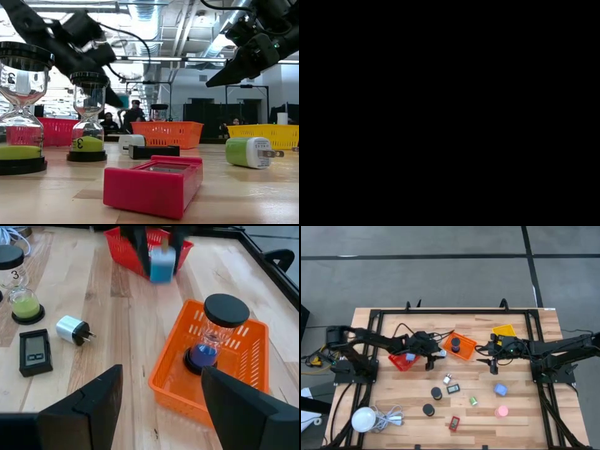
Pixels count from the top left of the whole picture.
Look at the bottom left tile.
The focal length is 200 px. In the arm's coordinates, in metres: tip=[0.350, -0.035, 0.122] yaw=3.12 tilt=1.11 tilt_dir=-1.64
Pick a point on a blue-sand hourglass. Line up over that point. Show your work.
Blue-sand hourglass: at (216, 331)
Going straight down, the gripper lands at: (141, 446)
Gap right in the image ≈ 0.076 m
Gap up in the image ≈ 0.099 m
Image right, in the arm's axes = (cos(yaw), sin(yaw)) = (cos(3.12), sin(3.12)) = (-1.000, 0.022)
Image up, in the arm's axes = (-sin(yaw), cos(yaw)) = (-0.022, -1.000)
Move = gap right × image right + gap up × image up = 0.076 × (-1.000, 0.022) + 0.099 × (-0.022, -1.000) = (-0.078, -0.097) m
Target = tip + move = (0.350, -0.035) + (-0.078, -0.097) = (0.272, -0.132) m
Length of the move = √((-0.078)² + (-0.097)²) = 0.124 m
Lined up before moving (within 0.02 m)? 0.124 ≥ 0.02, so no
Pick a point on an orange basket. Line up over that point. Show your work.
Orange basket: at (232, 364)
Going straight down, the gripper lands at: (141, 446)
Gap right in the image ≈ 0.128 m
Gap up in the image ≈ 0.109 m
Image right, in the arm's axes = (cos(yaw), sin(yaw)) = (cos(3.12), sin(3.12)) = (-1.000, 0.022)
Image up, in the arm's axes = (-sin(yaw), cos(yaw)) = (-0.022, -1.000)
Move = gap right × image right + gap up × image up = 0.128 × (-1.000, 0.022) + 0.109 × (-0.022, -1.000) = (-0.130, -0.106) m
Target = tip + move = (0.350, -0.035) + (-0.130, -0.106) = (0.220, -0.141) m
Length of the move = √((-0.130)² + (-0.106)²) = 0.168 m
Lined up before moving (within 0.02 m)? 0.168 ≥ 0.02, so no
